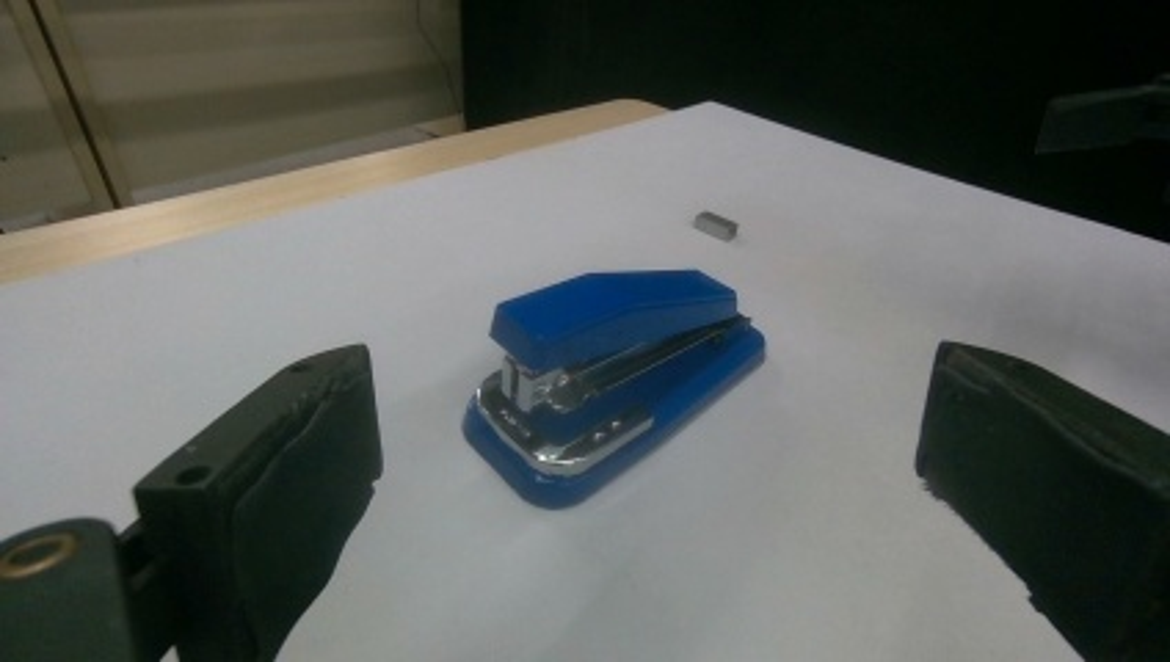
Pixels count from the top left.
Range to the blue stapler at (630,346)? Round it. The camera is 21 cm from the blue stapler at (630,346).
